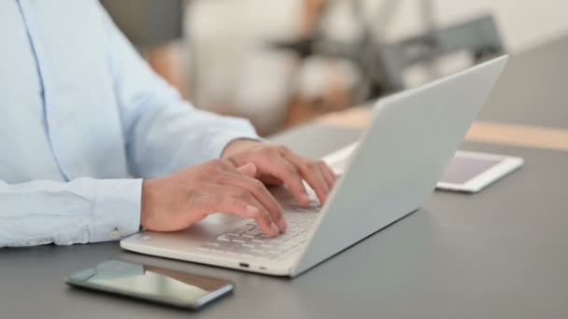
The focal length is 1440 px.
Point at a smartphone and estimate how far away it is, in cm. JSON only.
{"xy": [152, 283], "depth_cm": 121.2}
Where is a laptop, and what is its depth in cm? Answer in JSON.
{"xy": [356, 193], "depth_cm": 121.3}
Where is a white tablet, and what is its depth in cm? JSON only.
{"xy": [456, 171], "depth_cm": 154.8}
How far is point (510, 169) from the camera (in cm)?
155.7
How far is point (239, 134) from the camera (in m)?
1.594
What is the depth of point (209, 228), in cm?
134.8
